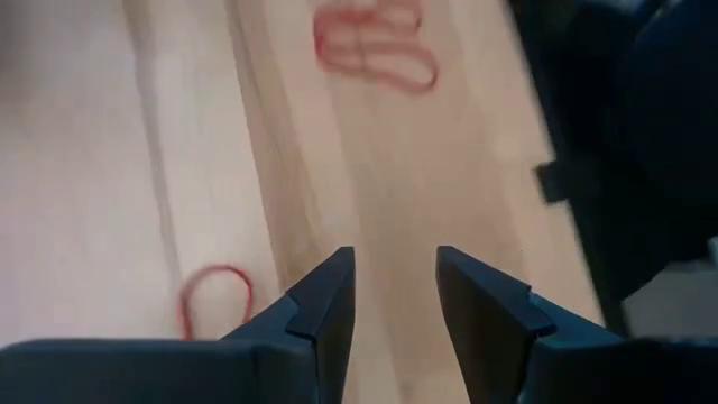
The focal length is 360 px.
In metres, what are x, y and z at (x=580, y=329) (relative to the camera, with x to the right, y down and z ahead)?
(0.037, 0.021, 0.061)

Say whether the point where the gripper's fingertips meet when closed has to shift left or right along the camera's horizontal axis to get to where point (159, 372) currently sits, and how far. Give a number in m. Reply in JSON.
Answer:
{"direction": "left", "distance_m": 0.030}

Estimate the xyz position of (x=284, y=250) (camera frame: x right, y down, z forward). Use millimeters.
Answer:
(-39, 22, 181)

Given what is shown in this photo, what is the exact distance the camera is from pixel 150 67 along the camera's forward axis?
181 millimetres

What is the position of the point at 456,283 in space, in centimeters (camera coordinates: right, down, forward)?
(2.3, 1.9, 8.9)

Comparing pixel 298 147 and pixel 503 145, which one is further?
pixel 503 145

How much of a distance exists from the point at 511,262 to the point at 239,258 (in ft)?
0.50

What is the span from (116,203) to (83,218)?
14mm

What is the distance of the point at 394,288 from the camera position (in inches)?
7.56

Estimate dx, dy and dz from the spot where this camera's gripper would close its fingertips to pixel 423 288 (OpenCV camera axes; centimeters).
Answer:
(2.3, 2.6, 8.7)

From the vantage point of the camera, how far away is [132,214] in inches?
6.51

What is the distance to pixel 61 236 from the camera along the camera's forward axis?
156 mm

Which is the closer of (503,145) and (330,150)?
(330,150)

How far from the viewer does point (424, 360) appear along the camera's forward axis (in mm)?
189

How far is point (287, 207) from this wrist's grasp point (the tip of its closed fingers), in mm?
92

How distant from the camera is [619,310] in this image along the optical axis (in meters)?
0.23

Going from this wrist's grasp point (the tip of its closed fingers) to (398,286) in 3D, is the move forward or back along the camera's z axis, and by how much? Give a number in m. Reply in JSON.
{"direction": "forward", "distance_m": 0.084}

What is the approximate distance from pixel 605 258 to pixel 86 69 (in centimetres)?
31.3

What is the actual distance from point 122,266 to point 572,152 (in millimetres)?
274

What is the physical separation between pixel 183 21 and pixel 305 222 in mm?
125

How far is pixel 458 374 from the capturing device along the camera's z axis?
0.19 m

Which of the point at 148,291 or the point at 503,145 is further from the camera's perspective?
the point at 503,145

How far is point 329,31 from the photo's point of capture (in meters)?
0.21

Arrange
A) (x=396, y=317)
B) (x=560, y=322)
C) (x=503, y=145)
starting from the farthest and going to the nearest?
1. (x=503, y=145)
2. (x=396, y=317)
3. (x=560, y=322)

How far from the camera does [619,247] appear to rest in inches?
9.32

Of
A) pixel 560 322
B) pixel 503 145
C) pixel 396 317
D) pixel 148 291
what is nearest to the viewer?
pixel 560 322

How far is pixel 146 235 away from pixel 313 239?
7.7 centimetres
